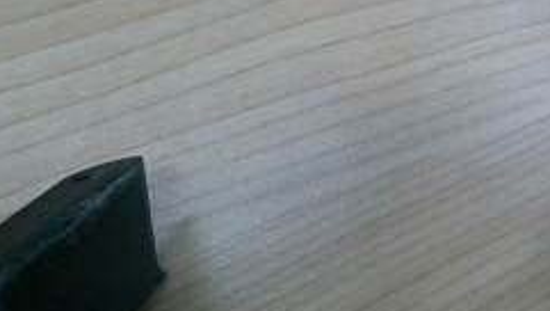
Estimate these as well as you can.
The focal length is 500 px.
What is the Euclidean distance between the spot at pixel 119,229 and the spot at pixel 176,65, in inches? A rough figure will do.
2 inches.
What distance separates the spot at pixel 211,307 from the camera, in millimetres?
100 millimetres.
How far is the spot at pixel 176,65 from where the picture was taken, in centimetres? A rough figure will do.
12 centimetres.
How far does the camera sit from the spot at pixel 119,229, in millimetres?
79 millimetres.
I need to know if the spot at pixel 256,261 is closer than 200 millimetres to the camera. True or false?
True.
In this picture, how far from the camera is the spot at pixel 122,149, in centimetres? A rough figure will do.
12 centimetres.
